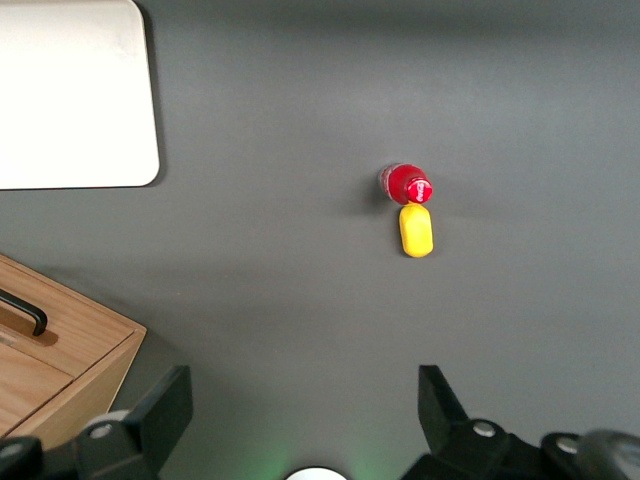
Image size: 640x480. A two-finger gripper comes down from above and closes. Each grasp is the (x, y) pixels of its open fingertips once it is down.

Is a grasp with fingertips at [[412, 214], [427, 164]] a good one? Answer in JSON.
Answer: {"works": true}

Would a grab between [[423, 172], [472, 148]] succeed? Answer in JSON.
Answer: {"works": false, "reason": "finger_hits_object"}

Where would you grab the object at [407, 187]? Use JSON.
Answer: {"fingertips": [[388, 199], [434, 174]]}

